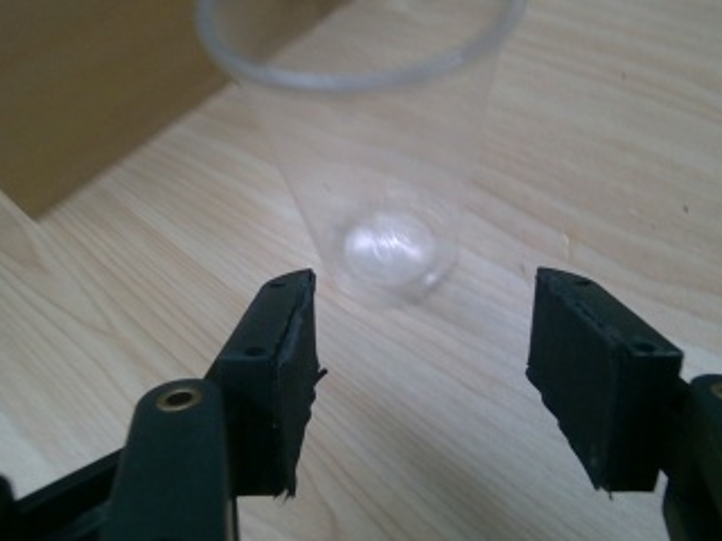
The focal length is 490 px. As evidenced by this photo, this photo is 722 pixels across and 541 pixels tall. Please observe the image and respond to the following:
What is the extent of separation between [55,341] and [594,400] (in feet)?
0.567

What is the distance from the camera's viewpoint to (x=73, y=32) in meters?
0.185

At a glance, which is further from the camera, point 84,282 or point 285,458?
point 84,282

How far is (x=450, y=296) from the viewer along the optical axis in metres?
0.166

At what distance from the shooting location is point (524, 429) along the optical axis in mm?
139

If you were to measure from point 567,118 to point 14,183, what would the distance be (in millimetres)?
227

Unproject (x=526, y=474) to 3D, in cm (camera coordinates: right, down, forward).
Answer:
(4.6, 5.6, 13.2)

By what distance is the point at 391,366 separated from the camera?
0.508 ft

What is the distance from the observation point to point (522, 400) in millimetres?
144

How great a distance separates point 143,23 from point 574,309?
20.4 centimetres

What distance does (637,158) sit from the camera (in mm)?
192

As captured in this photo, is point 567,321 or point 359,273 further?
point 359,273

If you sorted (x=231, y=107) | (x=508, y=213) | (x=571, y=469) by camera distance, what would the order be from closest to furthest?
1. (x=571, y=469)
2. (x=508, y=213)
3. (x=231, y=107)

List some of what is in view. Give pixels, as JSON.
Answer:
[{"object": "upright clear plastic cup", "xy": [380, 145]}]

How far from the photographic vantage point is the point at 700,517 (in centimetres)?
6.1

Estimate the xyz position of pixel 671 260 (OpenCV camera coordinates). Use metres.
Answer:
(0.108, -0.004, 0.165)

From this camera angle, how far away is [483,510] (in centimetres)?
12.9

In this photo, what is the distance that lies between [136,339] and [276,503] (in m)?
0.075
